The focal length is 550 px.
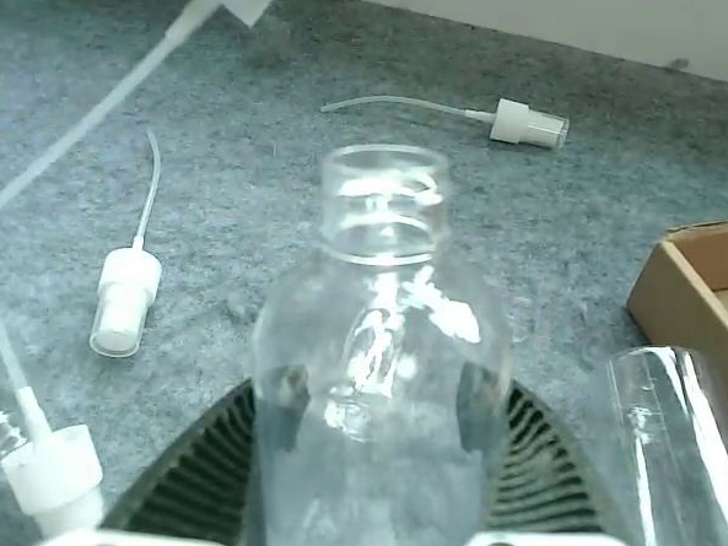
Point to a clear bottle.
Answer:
(381,318)

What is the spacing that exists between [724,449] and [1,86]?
422mm

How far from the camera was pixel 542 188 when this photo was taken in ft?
0.98

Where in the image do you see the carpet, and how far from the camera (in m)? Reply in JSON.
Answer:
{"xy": [122, 306], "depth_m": 0.220}

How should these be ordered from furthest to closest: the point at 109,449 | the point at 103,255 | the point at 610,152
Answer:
the point at 610,152
the point at 103,255
the point at 109,449

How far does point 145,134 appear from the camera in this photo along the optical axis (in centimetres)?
32.4

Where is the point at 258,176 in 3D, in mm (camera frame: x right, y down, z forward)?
(-57, -53, 301)

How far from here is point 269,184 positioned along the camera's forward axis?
11.67 inches

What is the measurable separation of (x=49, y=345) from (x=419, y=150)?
20.9cm

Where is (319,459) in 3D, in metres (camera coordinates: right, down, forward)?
(-0.007, 0.031, 0.092)

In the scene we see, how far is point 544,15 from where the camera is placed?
0.40 meters

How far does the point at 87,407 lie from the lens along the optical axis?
210 mm

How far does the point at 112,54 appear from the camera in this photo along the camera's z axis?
1.255 feet

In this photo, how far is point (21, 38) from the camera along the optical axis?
1.297 feet

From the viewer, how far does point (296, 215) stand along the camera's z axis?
0.28 metres

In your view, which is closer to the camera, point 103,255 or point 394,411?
point 394,411

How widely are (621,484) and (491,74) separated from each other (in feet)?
0.93

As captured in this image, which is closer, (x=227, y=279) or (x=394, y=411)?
(x=394, y=411)

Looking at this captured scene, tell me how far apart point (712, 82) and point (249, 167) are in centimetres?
32.0
